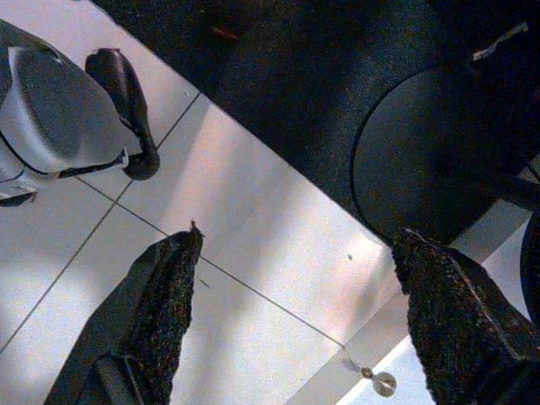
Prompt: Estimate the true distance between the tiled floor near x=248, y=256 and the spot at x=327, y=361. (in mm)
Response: Close to 329 millimetres.

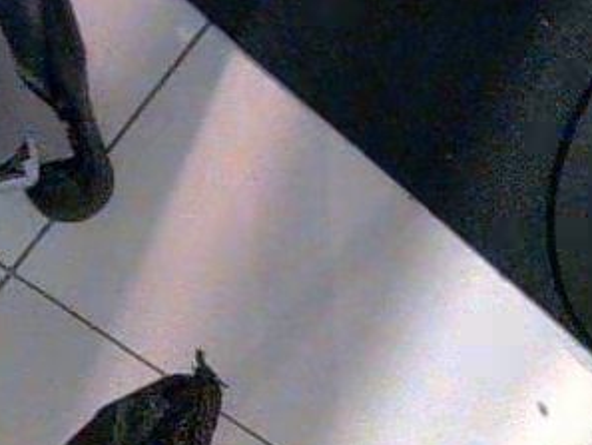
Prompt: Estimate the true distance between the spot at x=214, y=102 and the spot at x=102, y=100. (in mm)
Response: Close to 81 millimetres.

